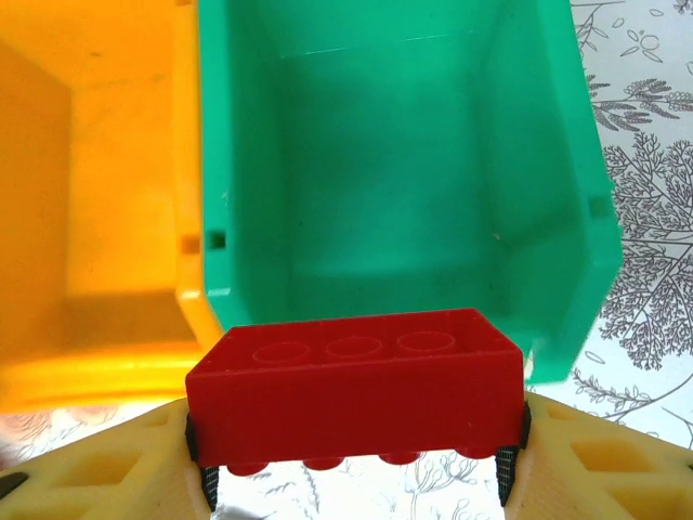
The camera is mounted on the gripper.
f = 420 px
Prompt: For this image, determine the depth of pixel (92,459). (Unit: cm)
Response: 7 cm.

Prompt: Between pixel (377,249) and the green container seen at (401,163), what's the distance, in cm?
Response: 4 cm.

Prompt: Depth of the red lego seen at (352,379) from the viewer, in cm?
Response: 8 cm.

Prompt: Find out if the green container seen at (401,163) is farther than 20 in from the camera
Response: No.

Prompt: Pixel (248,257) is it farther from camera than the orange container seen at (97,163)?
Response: No.

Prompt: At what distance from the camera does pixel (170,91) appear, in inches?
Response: 9 in.

